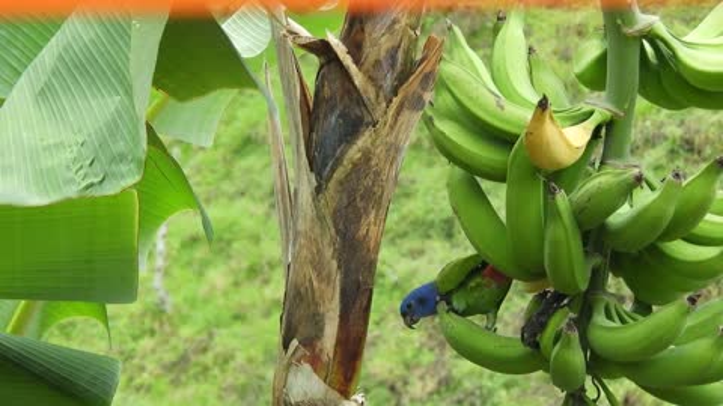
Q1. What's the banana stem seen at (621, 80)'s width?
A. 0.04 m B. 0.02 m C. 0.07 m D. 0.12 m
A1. A

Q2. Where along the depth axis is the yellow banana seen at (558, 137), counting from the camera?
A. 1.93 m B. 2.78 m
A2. B

